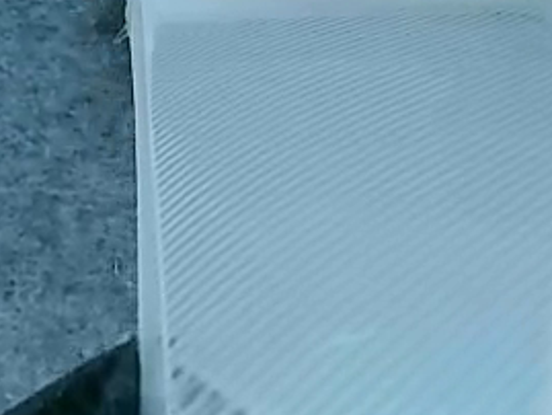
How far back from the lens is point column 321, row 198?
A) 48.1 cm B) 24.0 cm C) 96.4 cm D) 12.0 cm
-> B
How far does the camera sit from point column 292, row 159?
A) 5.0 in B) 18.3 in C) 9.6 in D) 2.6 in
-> C
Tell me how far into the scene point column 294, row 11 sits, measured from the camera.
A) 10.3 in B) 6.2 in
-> A
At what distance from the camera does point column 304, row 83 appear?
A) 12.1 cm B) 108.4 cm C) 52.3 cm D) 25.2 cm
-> D
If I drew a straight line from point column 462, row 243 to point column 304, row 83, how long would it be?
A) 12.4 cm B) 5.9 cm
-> B
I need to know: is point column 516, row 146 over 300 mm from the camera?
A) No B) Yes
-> A
